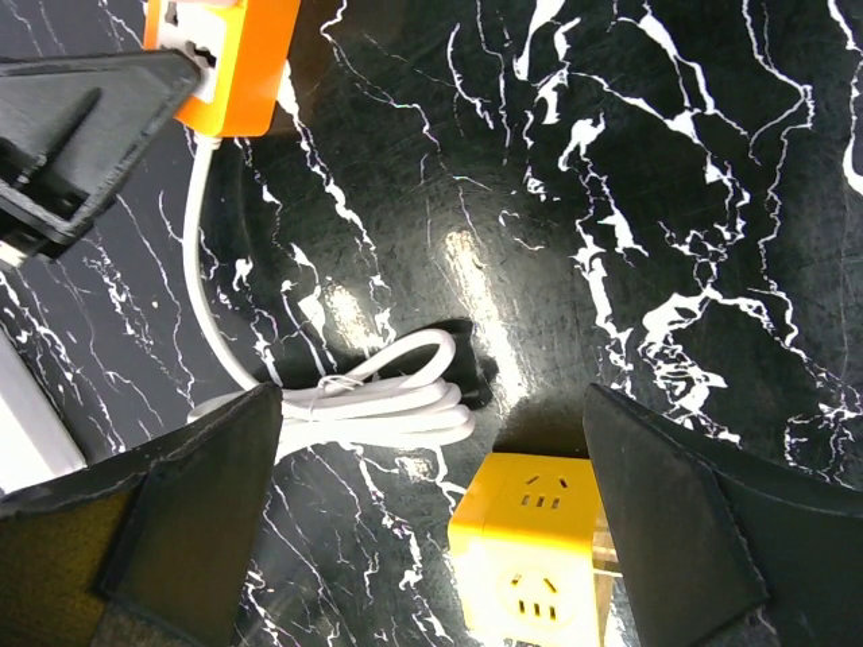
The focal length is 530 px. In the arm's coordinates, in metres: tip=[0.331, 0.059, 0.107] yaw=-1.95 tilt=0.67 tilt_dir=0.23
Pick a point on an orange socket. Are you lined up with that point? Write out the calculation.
Orange socket: at (237, 43)
Spot straight below the gripper: (523, 306)
Gap right in the picture ~ -0.111 m
Gap up in the picture ~ 0.106 m
Picture right, in the arm's axes = (cos(yaw), sin(yaw)) = (cos(-1.95), sin(-1.95)) = (-0.370, -0.929)
Picture up, in the arm's axes = (-sin(yaw), cos(yaw)) = (0.929, -0.370)
Move = gap right * picture right + gap up * picture up = -0.111 * (-0.370, -0.929) + 0.106 * (0.929, -0.370) = (0.140, 0.064) m
Target = tip + move = (0.331, 0.059) + (0.140, 0.064) = (0.471, 0.123) m
Length of the move = sqrt(0.140**2 + 0.064**2) = 0.154 m
Lined up (within 0.02 m)? 0.154 >= 0.02, so no
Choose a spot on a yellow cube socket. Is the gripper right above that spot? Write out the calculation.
Yellow cube socket: at (522, 525)
Spot straight below the gripper: (523, 306)
Gap right in the picture ~ 0.017 m
Gap up in the picture ~ -0.075 m
Picture right, in the arm's axes = (cos(yaw), sin(yaw)) = (cos(-1.95), sin(-1.95)) = (-0.370, -0.929)
Picture up, in the arm's axes = (-sin(yaw), cos(yaw)) = (0.929, -0.370)
Move = gap right * picture right + gap up * picture up = 0.017 * (-0.370, -0.929) + (-0.075) * (0.929, -0.370) = (-0.076, 0.012) m
Target = tip + move = (0.331, 0.059) + (-0.076, 0.012) = (0.255, 0.071) m
Length of the move = sqrt((-0.076)**2 + 0.012**2) = 0.077 m
Lined up (within 0.02 m)? 0.077 >= 0.02, so no
